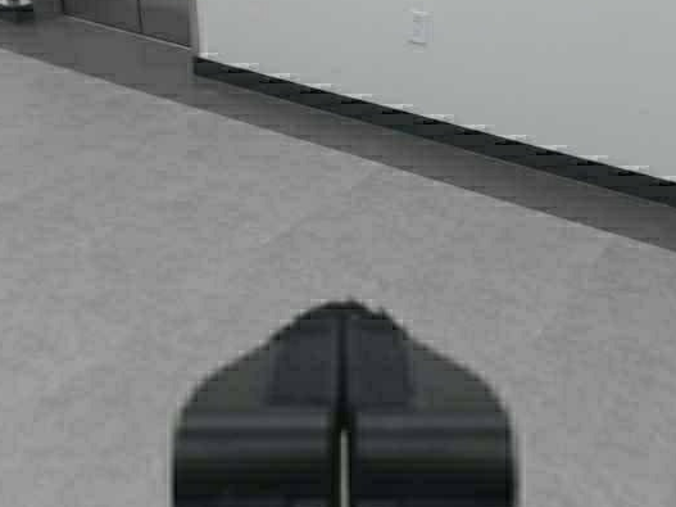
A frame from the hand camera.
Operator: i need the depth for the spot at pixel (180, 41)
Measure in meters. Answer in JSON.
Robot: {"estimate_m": 3.942}
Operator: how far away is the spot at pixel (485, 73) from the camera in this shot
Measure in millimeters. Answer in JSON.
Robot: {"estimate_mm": 2868}
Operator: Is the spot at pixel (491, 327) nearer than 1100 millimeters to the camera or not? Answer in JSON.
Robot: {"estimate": false}
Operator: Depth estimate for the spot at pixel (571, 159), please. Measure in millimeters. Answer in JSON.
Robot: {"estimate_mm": 2811}
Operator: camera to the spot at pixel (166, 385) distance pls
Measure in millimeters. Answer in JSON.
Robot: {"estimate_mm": 1893}
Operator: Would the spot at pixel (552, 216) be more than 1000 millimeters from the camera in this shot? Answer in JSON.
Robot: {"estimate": true}
